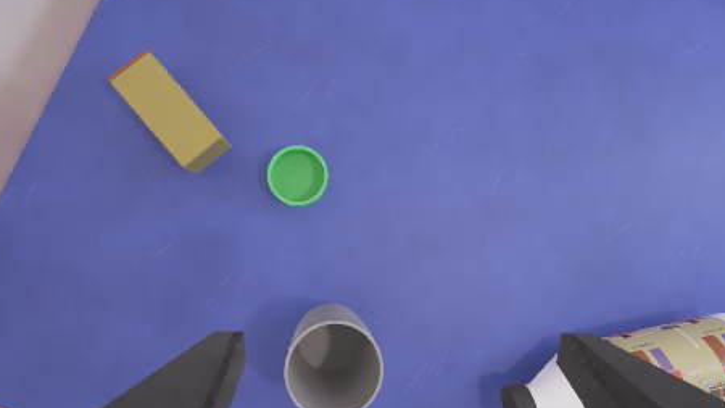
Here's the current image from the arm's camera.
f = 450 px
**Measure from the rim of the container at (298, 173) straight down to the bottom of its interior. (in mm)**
21 millimetres

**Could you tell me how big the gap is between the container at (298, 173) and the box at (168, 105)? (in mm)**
34 millimetres

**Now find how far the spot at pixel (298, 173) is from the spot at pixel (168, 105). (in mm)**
98 millimetres

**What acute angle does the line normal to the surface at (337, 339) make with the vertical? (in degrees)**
0°

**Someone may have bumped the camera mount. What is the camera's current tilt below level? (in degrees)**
83°

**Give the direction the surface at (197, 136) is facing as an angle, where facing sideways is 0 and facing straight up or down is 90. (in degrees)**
90°

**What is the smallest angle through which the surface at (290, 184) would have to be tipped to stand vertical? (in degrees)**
90°

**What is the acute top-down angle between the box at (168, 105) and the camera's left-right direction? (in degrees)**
50°

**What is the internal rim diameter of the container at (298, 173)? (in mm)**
37 millimetres

